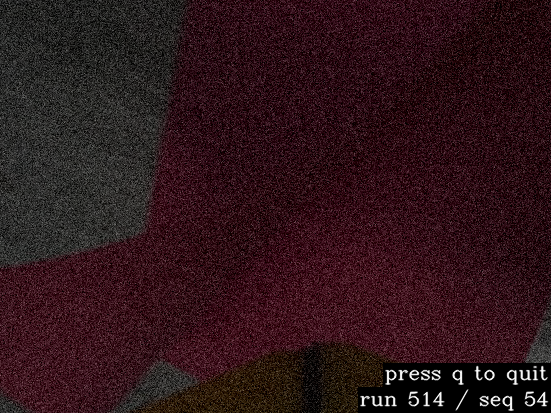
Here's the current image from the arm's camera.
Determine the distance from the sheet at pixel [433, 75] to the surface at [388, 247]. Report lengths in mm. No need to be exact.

36

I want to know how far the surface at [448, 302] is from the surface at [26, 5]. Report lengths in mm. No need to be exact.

151

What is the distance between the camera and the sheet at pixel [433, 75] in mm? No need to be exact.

114

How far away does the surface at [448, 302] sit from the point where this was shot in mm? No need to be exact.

122

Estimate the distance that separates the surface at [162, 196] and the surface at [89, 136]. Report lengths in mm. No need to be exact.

33

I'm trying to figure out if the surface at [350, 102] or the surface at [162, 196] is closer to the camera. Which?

surface at [350, 102]

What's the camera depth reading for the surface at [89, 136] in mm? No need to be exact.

182

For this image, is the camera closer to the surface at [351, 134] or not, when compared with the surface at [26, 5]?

yes

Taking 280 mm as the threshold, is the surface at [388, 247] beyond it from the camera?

no

